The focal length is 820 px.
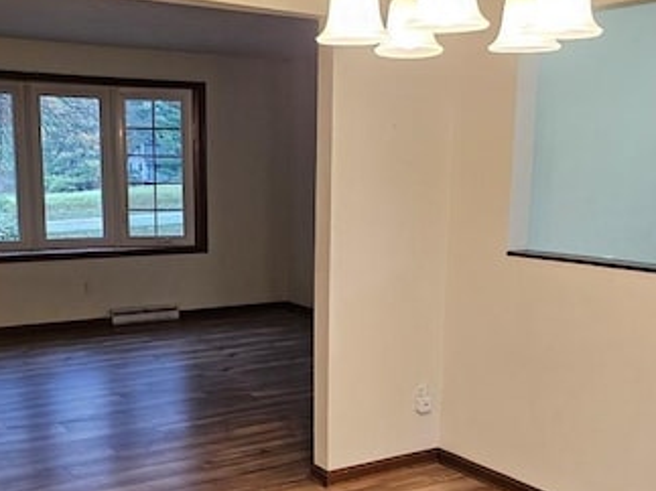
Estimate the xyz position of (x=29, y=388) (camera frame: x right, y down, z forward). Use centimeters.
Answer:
(-192, 92, 519)

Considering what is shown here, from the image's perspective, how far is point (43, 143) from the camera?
22.8 feet

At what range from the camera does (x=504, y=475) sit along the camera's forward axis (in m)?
3.68

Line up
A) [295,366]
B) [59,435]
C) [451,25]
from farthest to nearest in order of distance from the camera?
1. [295,366]
2. [59,435]
3. [451,25]

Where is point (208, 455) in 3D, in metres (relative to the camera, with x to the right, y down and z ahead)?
(-0.60, 1.05, 4.05)

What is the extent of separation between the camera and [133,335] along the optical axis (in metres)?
6.83

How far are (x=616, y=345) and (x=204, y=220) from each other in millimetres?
5135

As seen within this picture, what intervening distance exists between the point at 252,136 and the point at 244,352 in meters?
2.50

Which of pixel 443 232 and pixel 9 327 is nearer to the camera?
pixel 443 232

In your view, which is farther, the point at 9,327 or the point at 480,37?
the point at 9,327

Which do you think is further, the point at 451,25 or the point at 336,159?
the point at 336,159

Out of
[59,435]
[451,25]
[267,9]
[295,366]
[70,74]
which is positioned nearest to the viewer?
[451,25]

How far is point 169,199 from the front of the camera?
762 cm

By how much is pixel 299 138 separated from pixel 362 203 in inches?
175

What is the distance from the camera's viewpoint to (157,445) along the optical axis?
13.7 feet

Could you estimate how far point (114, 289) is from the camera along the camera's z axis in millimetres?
7315

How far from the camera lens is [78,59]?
6.99 m

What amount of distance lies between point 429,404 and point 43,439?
6.64 ft

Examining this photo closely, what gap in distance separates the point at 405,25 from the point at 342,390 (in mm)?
2131

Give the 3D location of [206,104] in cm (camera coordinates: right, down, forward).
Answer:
(-112, -129, 766)

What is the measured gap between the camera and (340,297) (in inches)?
143

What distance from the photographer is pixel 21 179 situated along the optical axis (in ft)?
22.6

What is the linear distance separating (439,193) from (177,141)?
4.28 meters
